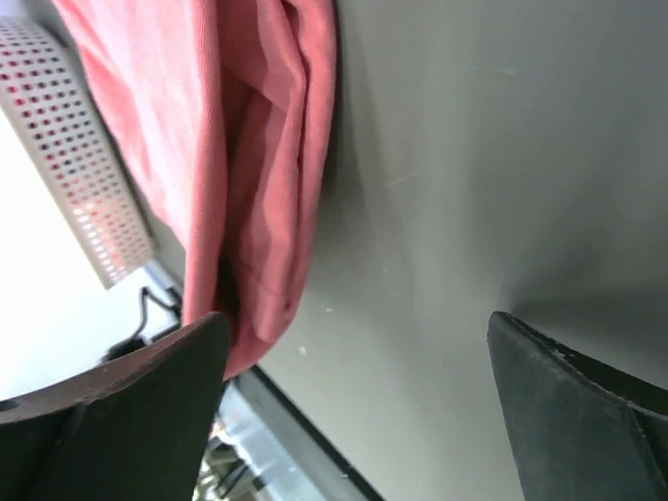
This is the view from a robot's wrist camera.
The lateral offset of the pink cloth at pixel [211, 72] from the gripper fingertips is 5cm left.
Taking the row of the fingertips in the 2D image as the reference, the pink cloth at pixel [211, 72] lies above it.
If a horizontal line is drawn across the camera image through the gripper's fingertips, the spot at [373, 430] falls below it.
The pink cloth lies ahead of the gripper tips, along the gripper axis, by 6cm.
